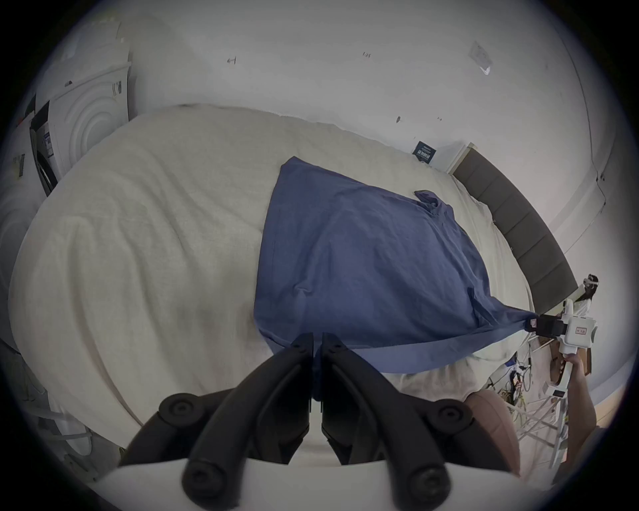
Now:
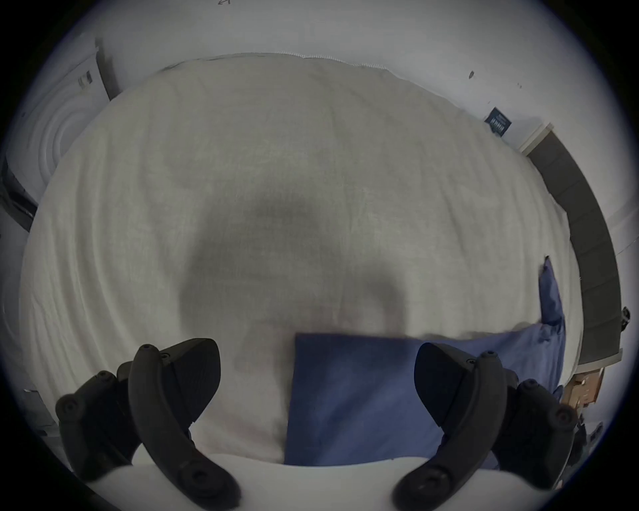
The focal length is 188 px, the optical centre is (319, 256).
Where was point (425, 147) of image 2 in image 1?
[343, 165]
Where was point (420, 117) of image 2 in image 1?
[346, 152]
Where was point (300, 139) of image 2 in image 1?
[285, 159]
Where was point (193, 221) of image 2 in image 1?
[247, 176]
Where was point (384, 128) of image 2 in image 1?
[322, 157]
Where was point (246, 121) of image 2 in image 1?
[260, 149]
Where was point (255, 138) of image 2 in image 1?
[266, 156]
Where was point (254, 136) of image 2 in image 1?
[265, 155]
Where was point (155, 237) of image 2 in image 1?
[229, 178]
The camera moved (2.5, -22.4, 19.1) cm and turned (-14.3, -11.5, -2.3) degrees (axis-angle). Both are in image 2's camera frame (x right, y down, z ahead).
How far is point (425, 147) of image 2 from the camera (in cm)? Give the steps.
Same point in image 1: (343, 165)
Lens distortion: too large to triangulate
Estimated depth ~ 21.4 cm
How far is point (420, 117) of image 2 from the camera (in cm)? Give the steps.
Same point in image 1: (346, 152)
Lens distortion: too large to triangulate
Estimated depth ~ 26.0 cm
